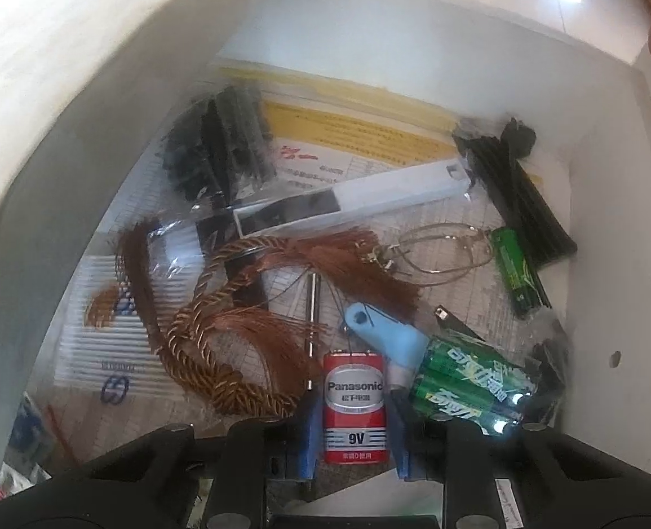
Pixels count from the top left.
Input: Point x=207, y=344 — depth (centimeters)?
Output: Close to 17.3 cm.
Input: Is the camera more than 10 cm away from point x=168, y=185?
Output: Yes
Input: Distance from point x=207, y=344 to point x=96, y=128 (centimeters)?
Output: About 11.4 cm.
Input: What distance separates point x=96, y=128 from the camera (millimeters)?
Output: 78 mm from the camera.
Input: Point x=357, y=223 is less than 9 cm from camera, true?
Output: No
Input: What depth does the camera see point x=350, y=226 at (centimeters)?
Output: Looks like 19.9 cm.
